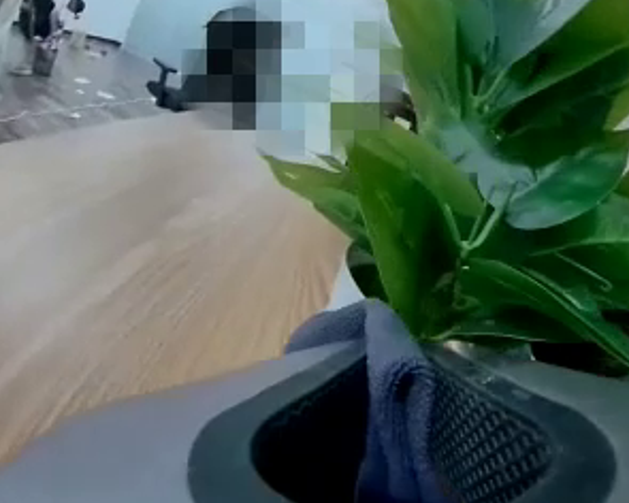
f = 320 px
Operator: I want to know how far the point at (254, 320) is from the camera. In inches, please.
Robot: 10.0in.
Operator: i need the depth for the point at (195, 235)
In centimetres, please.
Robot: 32.2cm.
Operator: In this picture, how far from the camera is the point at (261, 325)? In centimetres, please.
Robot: 25.2cm.
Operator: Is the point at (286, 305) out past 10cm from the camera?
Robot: Yes.
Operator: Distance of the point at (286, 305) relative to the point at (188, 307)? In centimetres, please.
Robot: 7.9cm.
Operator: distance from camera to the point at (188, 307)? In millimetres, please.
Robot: 242mm.
